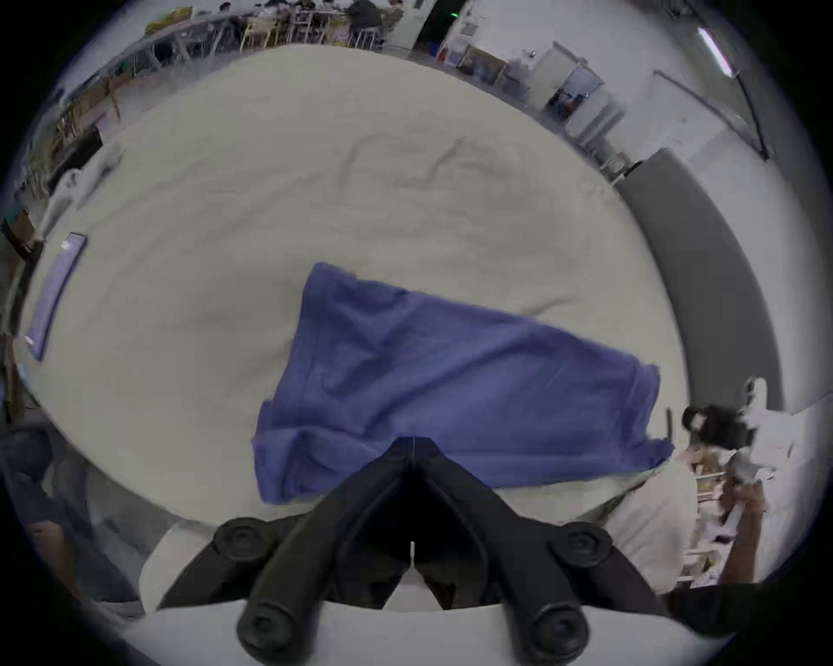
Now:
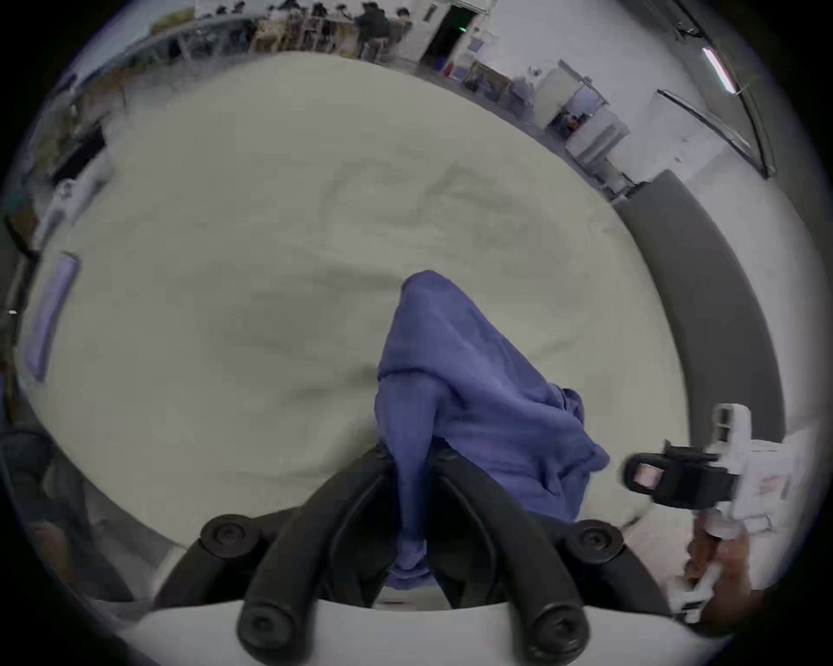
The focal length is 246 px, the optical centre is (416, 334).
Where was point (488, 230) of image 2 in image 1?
[494, 196]
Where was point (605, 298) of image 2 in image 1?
[608, 267]
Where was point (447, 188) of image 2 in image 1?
[452, 157]
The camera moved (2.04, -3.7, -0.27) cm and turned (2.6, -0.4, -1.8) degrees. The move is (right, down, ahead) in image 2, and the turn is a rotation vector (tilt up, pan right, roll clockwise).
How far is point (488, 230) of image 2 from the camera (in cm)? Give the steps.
In image 1: (494, 196)
Lens distortion: too large to triangulate
Depth ≈ 33.2 cm
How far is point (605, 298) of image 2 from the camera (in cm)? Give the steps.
In image 1: (608, 267)
Lens distortion: too large to triangulate
Depth ≈ 41.5 cm
